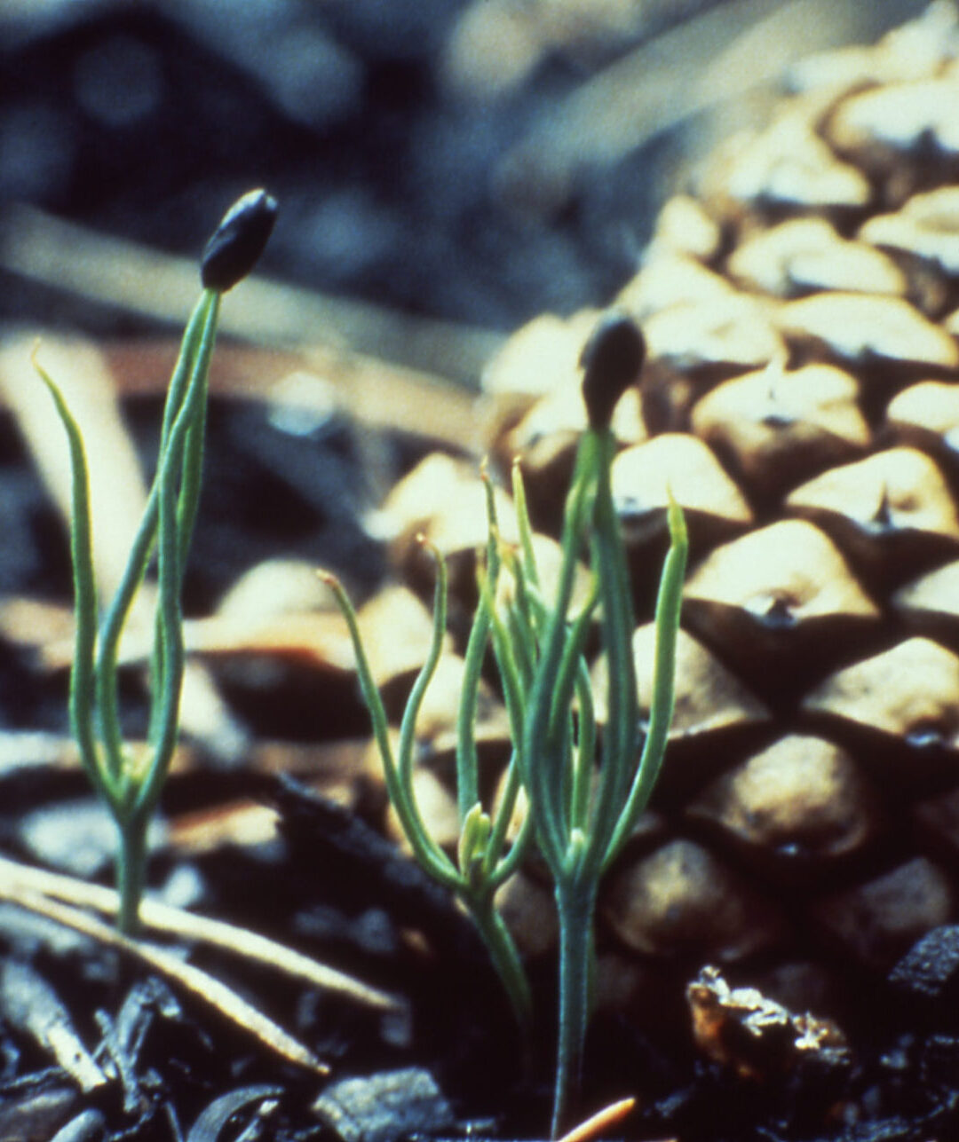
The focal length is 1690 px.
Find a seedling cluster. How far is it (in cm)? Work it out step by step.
Location: (548, 714)
Opposite edges: (553, 1137), (611, 314)
Apparent size = √((611 - 553)² + (1137 - 314)²) = 825 px
Real size ≈ 3.8 cm
Depth = focal length · real size / apparent size = 1690 · 3.8 / 825 = 7.8 cm
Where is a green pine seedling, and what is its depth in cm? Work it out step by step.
Location: (171, 550)
Opposite edges: (120, 927), (251, 191)
Apparent size = √((251 - 120)² + (927 - 191)²) = 748 px
Real size ≈ 3.7 cm
Depth = focal length · real size / apparent size = 1690 · 3.7 / 748 = 8.4 cm
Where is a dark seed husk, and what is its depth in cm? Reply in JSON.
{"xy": [611, 366], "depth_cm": 6.7}
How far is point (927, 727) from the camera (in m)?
0.086
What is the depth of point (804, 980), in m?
0.087
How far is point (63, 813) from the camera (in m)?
0.109
